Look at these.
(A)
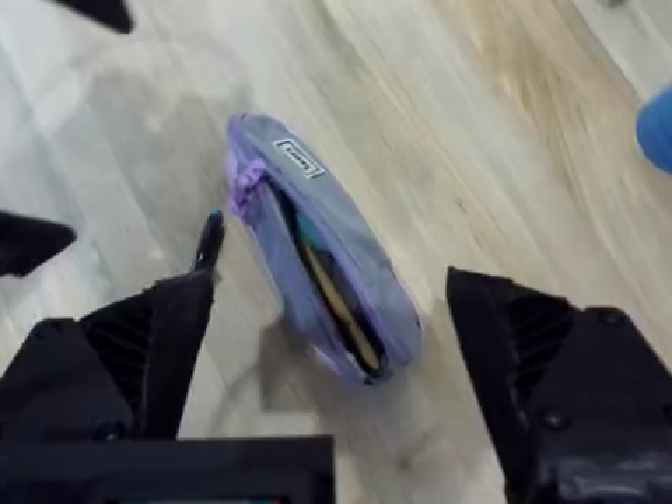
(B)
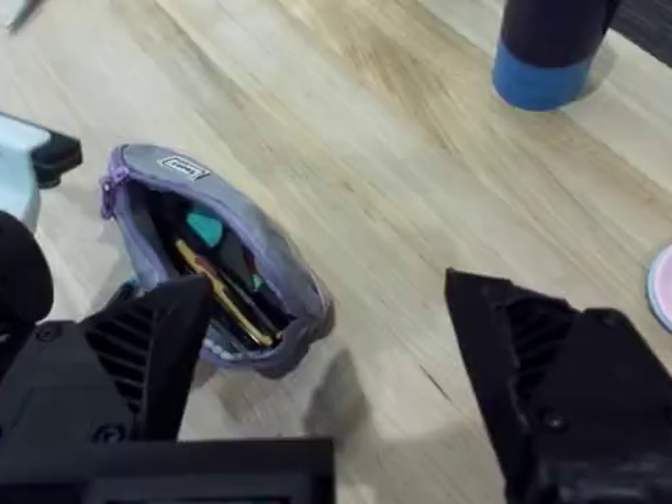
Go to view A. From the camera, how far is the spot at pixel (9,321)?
42.5 cm

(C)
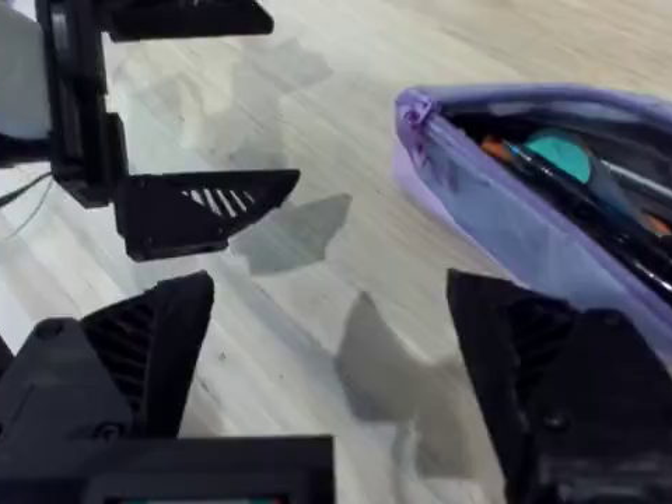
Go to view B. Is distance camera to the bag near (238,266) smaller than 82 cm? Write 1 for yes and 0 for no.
1

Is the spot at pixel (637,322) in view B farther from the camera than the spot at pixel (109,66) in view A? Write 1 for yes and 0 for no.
0

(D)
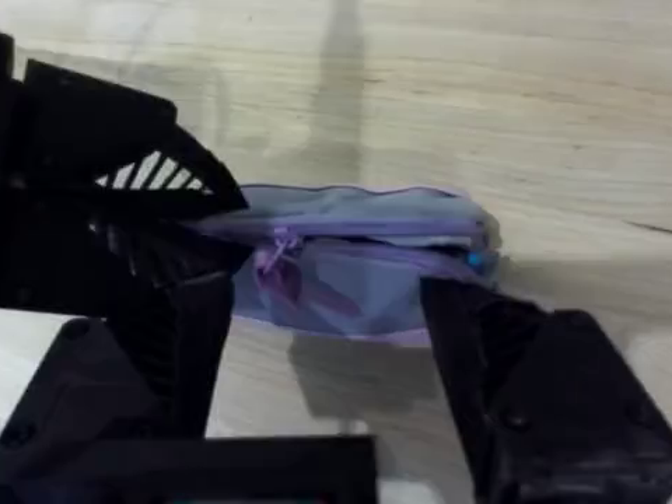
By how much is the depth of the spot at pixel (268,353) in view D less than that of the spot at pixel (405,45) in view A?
13.4 cm

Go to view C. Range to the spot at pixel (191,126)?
44.2 cm

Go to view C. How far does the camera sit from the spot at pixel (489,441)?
31.5 cm

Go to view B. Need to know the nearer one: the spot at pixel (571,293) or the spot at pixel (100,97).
the spot at pixel (571,293)

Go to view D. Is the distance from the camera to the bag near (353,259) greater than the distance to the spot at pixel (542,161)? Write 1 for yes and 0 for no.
0

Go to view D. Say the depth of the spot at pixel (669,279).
24.6 cm

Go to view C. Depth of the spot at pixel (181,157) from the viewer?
44.2 cm

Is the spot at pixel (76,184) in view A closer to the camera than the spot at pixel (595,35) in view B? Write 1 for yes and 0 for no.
0

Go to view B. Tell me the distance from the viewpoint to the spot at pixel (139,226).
36.0 cm

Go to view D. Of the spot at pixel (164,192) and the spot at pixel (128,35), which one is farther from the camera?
the spot at pixel (128,35)

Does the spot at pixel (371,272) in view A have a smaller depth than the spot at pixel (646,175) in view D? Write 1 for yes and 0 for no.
0

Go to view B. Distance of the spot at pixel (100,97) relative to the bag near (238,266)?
26.8 cm

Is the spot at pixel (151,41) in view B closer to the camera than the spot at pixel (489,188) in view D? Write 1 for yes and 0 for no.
0

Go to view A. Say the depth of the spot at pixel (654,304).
40.4 cm

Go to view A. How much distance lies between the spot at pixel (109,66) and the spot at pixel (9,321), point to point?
23.8 cm

